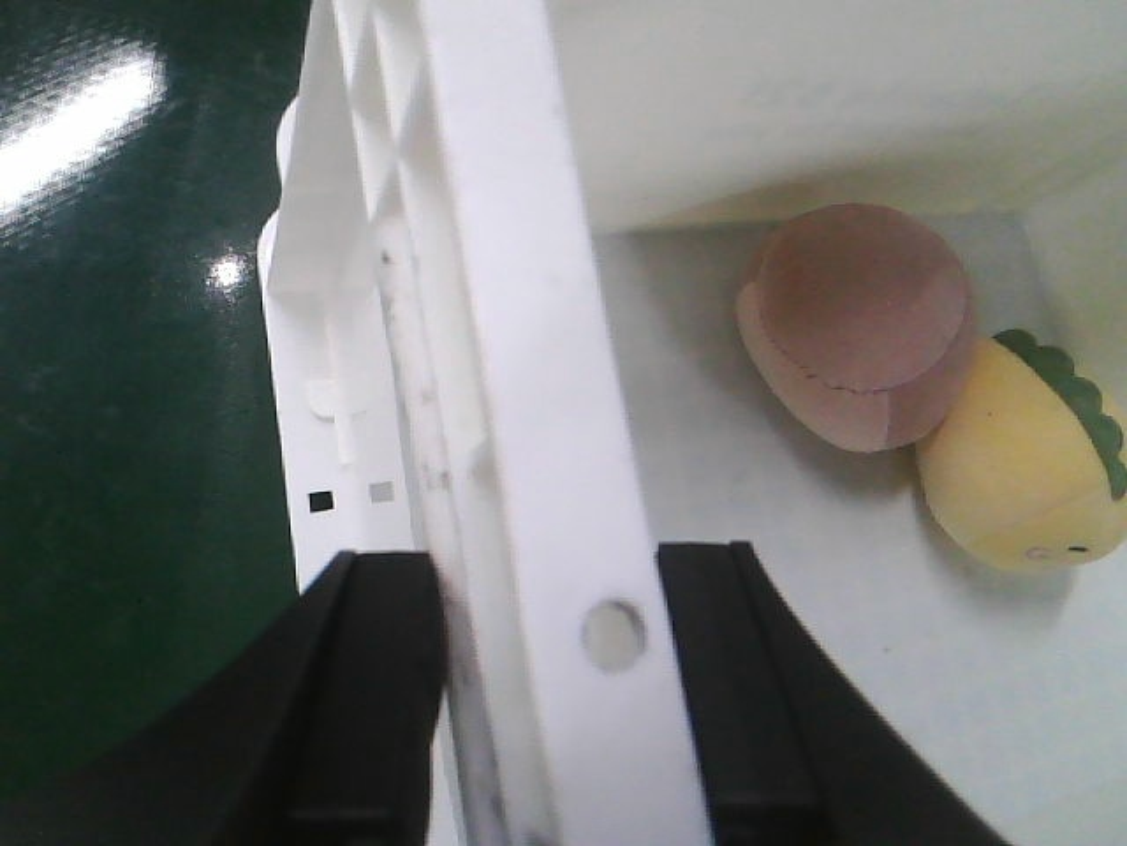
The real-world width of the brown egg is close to 80 mm.
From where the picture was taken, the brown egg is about 293 mm away.
